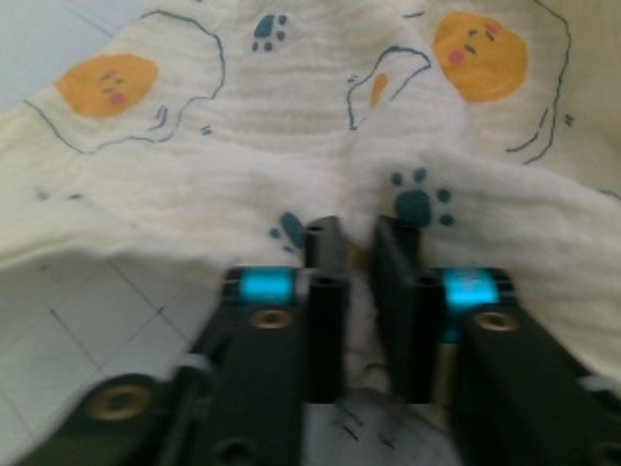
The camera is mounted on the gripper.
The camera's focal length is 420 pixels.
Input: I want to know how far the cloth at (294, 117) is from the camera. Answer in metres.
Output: Approximately 0.133 metres
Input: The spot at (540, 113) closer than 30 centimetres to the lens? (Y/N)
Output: Y
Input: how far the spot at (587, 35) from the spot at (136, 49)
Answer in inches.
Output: Approximately 6.2 inches
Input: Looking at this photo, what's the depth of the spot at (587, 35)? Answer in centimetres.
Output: Approximately 12.7 centimetres
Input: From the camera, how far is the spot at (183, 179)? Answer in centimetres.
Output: Approximately 11.7 centimetres
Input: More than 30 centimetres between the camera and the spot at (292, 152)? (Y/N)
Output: N
